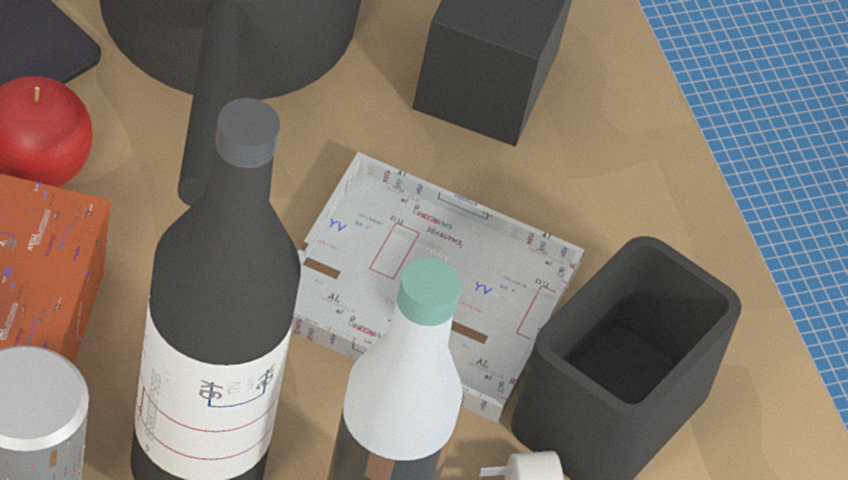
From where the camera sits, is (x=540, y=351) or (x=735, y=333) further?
(x=735, y=333)

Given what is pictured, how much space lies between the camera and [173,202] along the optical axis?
1.740 m

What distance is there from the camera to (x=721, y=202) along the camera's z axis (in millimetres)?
1802

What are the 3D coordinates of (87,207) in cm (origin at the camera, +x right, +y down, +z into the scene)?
(-19.1, -1.8, 163.7)

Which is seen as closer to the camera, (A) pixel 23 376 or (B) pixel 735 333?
(A) pixel 23 376

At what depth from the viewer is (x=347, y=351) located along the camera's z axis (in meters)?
1.685

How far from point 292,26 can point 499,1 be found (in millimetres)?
128

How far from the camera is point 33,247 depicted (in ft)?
5.296

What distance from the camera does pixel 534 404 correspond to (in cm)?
163.6

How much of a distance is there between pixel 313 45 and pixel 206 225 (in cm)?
36.0

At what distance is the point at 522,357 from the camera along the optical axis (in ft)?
5.535

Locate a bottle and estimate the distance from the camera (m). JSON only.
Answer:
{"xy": [404, 386], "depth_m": 1.476}

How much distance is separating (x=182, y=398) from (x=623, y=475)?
275 millimetres

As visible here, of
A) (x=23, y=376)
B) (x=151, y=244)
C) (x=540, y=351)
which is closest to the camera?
(x=23, y=376)

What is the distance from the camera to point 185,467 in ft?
5.134

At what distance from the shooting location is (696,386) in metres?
1.658

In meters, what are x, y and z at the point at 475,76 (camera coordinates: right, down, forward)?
(0.032, -0.100, 1.769)

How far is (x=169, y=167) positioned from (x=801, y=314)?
129.0 cm
